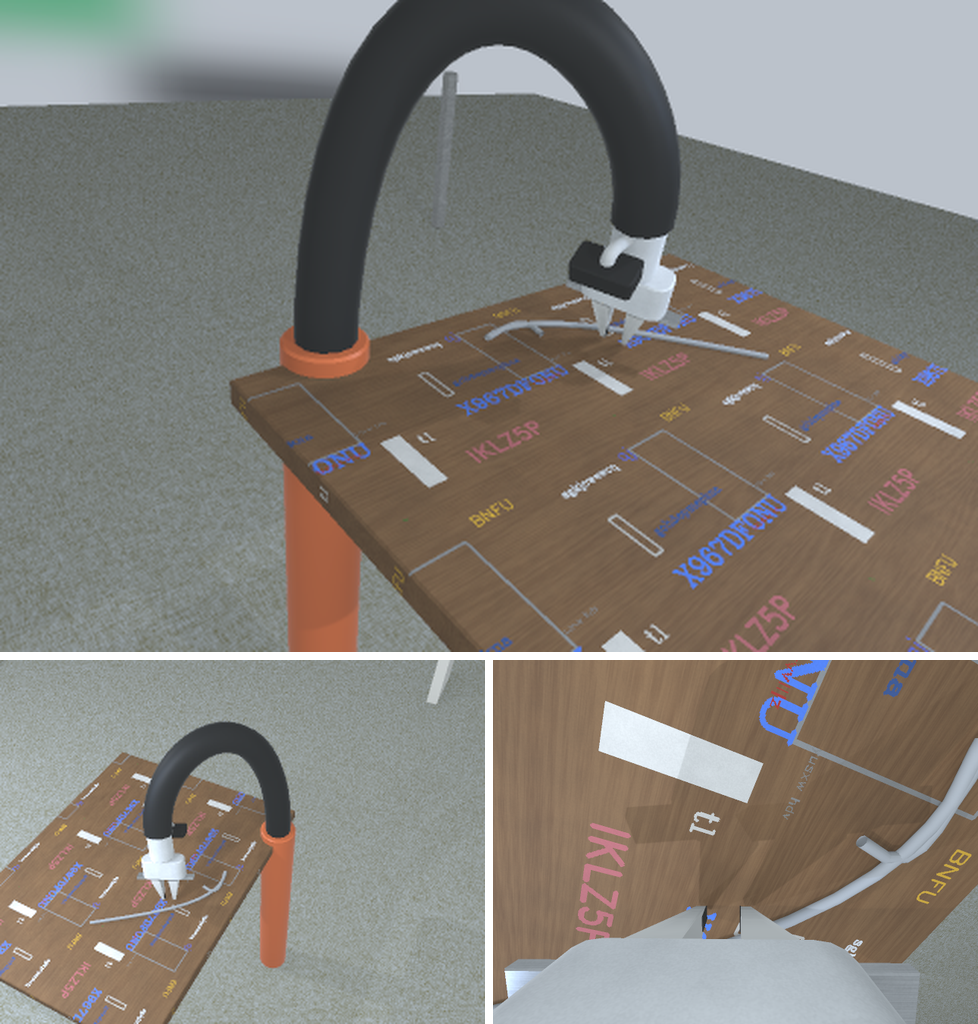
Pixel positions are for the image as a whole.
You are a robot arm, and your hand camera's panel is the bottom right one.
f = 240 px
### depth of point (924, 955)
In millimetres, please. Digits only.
1206

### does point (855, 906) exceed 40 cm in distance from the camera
no

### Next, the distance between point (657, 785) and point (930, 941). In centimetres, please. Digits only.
151.5

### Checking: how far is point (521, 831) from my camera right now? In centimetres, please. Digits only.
11.8

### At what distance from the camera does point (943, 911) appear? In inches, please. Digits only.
6.3

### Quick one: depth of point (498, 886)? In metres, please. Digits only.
0.131

